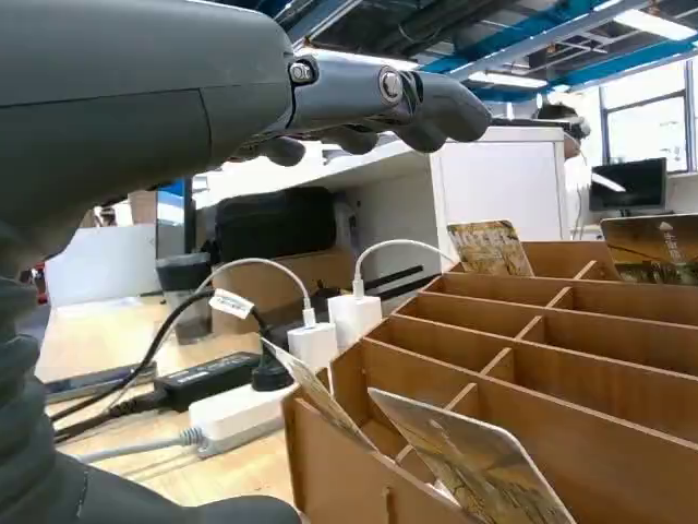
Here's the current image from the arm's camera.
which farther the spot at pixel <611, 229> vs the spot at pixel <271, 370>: the spot at pixel <271, 370>
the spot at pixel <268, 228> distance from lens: 776 mm
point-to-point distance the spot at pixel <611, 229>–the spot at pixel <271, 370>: 285 mm
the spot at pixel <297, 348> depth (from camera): 410 mm
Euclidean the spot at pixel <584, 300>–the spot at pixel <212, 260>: 679 mm
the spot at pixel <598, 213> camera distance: 2592 mm
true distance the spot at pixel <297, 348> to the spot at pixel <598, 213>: 2643 mm
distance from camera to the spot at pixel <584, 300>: 223 mm
